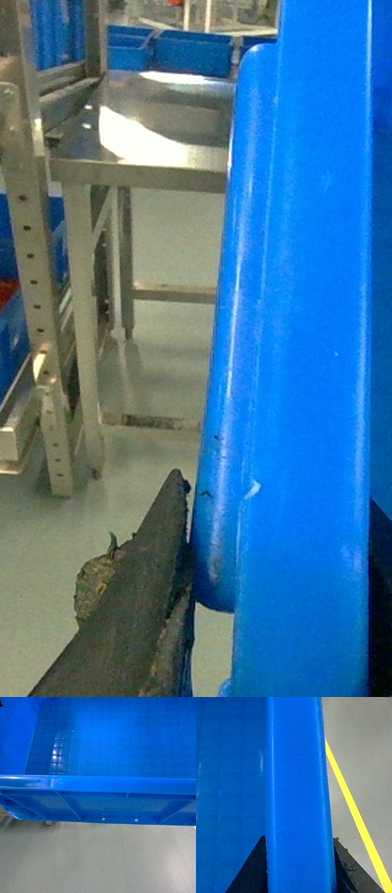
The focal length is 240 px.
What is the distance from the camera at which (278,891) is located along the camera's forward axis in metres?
0.066

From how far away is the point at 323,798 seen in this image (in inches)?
2.86

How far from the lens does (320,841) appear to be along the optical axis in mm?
71

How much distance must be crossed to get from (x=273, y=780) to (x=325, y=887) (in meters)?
0.033

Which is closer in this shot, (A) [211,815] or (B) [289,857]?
(B) [289,857]

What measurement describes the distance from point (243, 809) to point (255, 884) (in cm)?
16.4

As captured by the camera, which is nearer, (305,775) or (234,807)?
(305,775)

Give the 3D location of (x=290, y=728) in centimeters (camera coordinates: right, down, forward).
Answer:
(-0.1, -2.1, 7.8)

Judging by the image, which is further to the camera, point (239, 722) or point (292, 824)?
point (239, 722)

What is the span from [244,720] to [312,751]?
19.4cm

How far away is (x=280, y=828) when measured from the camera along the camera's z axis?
0.233 feet

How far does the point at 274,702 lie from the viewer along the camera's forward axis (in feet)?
0.262

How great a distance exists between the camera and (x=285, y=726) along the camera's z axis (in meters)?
0.078

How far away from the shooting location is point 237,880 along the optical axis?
69 millimetres

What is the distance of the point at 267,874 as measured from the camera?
0.072m

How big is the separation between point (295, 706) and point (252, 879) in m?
0.056

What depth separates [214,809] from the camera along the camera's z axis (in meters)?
0.225

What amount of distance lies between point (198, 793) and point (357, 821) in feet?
4.836

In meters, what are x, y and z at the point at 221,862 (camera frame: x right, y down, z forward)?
(-0.064, 0.059, 0.213)

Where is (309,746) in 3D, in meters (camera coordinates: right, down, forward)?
(0.005, -0.015, 0.076)

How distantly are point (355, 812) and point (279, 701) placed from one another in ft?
5.397
